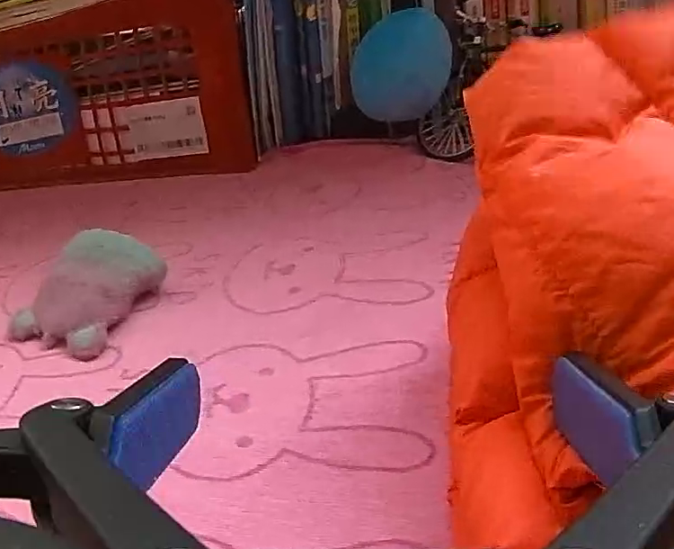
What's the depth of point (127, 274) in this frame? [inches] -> 12.2 in
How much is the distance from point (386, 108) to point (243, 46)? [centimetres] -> 10.8 cm
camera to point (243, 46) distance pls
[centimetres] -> 43.7 cm
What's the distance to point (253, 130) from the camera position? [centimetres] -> 45.8 cm
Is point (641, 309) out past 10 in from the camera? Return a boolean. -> false
